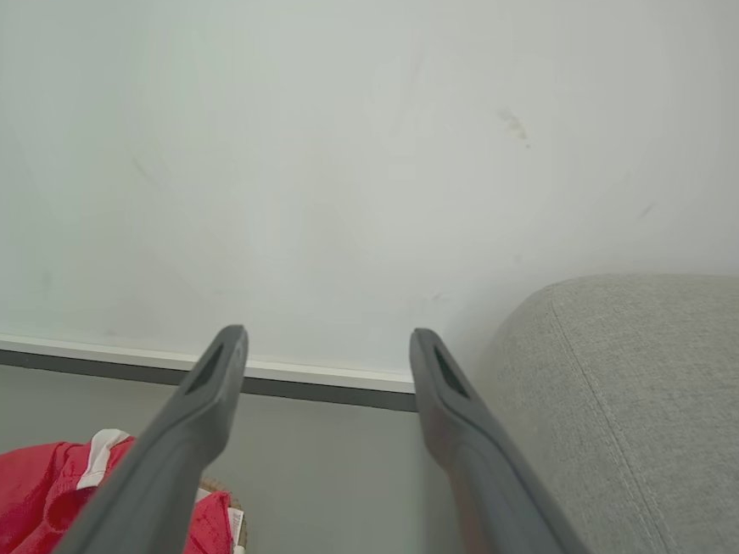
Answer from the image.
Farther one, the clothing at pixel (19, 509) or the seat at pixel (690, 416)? clothing
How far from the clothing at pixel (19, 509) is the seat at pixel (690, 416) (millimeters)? 543
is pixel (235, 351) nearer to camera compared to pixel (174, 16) Yes.
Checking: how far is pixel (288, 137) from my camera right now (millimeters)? 469
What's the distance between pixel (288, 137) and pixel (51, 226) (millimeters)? 373
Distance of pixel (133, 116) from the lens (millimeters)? 465
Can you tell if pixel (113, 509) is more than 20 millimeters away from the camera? Yes.
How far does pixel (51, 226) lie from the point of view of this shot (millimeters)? 543
